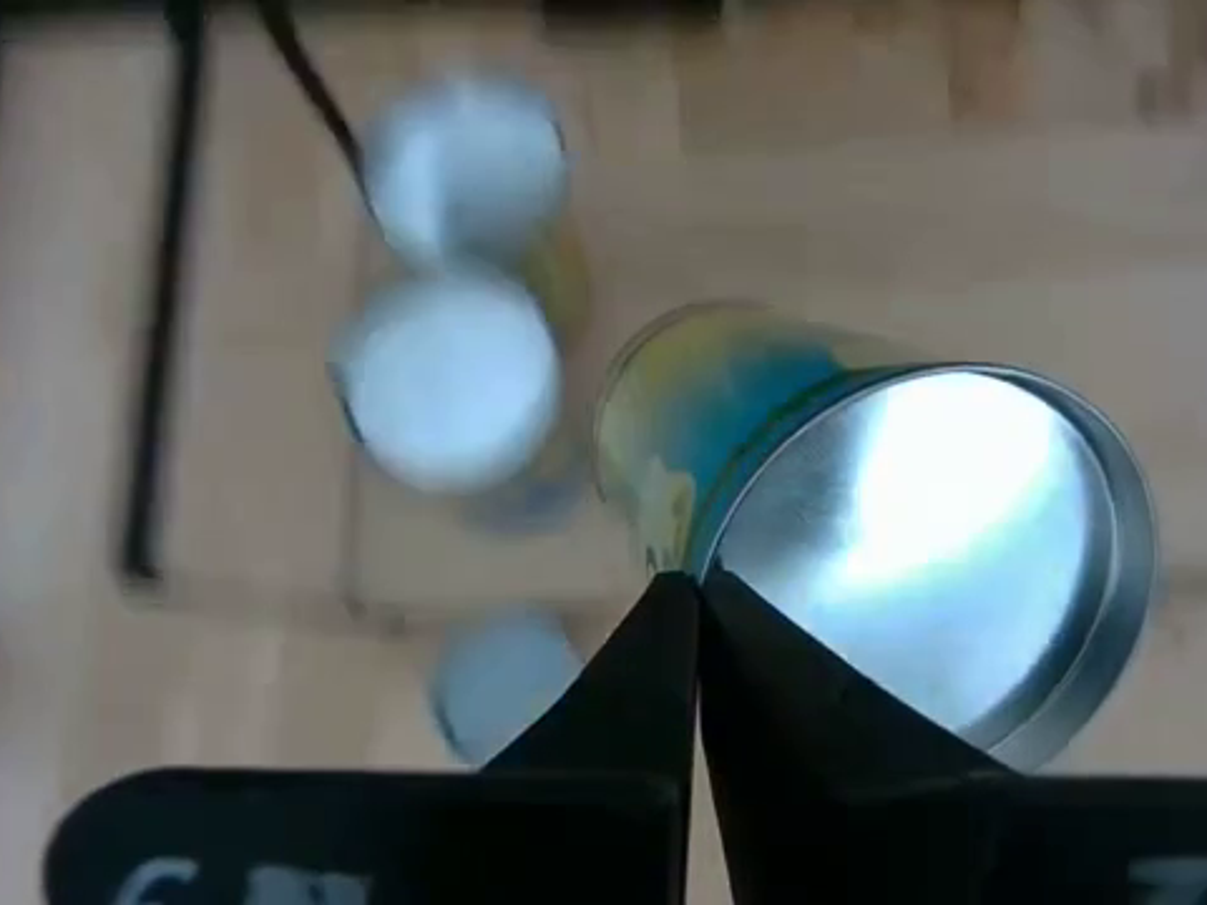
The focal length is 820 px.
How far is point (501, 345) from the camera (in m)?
0.248
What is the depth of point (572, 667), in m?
0.330
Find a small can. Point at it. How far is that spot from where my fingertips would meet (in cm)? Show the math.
Where the fingertips would meet: at (689, 603), depth ≈ 11.0 cm
Small can: at (463, 177), depth ≈ 26.0 cm
Forward = object depth − fingertip depth = 26.0 − 11.0 = 15.0 cm
Right of the fingertips ≈ -5.8 cm
Down from the fingertips ≈ -11.0 cm
Total distance = √(forward² + right² + down²) = √(15.0² + (-5.8)² + (-11.0)²) = 19.5 cm
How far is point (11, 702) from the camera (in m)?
0.363
